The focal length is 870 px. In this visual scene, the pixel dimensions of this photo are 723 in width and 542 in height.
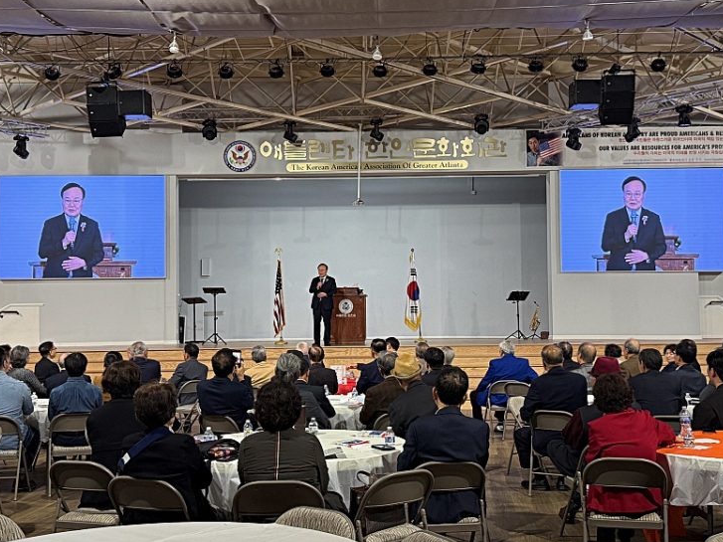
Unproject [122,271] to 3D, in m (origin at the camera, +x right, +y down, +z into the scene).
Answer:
(-4.63, 0.00, 16.88)

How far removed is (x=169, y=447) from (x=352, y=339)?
11348 millimetres

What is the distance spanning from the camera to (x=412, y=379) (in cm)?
663

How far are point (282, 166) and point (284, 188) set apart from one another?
2.72 meters

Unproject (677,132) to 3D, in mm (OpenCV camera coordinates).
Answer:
(6110, -2671, 16830)

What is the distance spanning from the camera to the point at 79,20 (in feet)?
14.5

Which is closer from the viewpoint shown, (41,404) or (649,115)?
(41,404)

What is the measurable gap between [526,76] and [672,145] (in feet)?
10.5

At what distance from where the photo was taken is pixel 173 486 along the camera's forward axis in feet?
14.7

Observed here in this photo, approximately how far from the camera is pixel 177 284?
1707 centimetres

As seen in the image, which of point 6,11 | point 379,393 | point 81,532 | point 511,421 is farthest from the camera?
point 511,421

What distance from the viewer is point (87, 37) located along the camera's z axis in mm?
13332

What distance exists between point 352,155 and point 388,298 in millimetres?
4083

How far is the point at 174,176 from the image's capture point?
17.1 m

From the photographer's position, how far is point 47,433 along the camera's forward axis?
27.5ft

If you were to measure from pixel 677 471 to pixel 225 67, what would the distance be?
32.7 ft

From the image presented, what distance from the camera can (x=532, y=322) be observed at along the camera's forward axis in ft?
62.0

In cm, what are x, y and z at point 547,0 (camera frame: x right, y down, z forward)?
(91, -132, 424)

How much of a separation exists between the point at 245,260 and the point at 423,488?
1567 centimetres

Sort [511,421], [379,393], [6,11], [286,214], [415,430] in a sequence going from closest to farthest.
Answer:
[6,11], [415,430], [379,393], [511,421], [286,214]

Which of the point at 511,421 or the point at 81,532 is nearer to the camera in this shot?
the point at 81,532

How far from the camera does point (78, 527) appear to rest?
5080 mm
